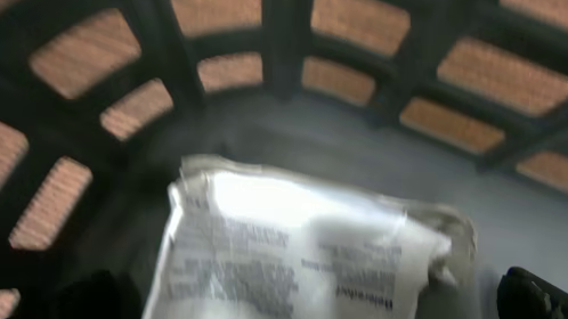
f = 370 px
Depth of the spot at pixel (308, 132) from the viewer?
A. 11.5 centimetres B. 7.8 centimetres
A
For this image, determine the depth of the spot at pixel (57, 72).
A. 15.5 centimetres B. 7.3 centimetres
B
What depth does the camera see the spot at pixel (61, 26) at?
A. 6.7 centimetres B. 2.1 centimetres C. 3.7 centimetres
A
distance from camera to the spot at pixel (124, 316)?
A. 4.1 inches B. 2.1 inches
A
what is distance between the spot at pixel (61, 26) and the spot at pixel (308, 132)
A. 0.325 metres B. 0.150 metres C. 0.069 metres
C
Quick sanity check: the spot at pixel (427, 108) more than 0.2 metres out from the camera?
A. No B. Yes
A
